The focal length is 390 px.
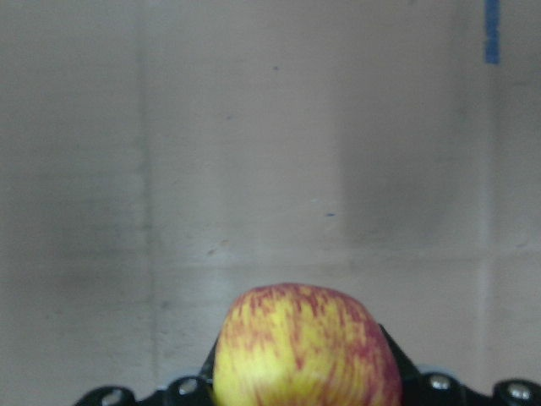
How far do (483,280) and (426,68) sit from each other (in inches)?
6.25

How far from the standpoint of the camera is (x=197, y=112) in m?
0.284

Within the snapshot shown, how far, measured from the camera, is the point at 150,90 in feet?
0.932

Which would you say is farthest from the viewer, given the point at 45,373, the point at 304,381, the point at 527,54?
the point at 45,373

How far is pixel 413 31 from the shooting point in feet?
0.902

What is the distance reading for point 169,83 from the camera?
28.3 centimetres

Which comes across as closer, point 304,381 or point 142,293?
point 304,381

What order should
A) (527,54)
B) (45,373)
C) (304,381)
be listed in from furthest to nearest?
1. (45,373)
2. (527,54)
3. (304,381)

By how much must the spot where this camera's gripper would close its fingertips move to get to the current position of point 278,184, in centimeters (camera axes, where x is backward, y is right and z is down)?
(-12.6, -0.7, -7.2)

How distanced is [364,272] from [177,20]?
227 mm

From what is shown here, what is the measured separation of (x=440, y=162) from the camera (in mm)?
282

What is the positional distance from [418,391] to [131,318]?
0.240 m

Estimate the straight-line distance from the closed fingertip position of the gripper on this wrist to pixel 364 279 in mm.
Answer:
142

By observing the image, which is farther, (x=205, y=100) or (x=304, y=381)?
(x=205, y=100)

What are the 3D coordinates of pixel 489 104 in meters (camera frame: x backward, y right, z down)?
(-0.277, 0.154, -0.071)

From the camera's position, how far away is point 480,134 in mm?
279

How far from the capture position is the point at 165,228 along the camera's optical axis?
0.292m

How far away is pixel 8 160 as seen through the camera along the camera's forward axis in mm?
292

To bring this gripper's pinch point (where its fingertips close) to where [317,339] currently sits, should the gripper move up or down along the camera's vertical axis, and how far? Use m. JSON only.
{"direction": "up", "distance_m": 0.018}

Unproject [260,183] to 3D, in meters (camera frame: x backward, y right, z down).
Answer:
(-0.287, -0.008, -0.015)

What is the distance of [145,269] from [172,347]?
63 mm

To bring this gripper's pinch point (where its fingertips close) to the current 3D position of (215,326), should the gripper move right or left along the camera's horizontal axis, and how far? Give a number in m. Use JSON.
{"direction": "left", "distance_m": 0.055}

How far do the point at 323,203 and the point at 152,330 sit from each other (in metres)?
0.161

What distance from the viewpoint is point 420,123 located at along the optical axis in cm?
28.0

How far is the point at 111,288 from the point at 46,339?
67 mm

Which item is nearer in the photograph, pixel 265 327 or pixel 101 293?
pixel 265 327

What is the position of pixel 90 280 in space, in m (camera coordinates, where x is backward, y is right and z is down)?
(-0.297, -0.137, 0.058)
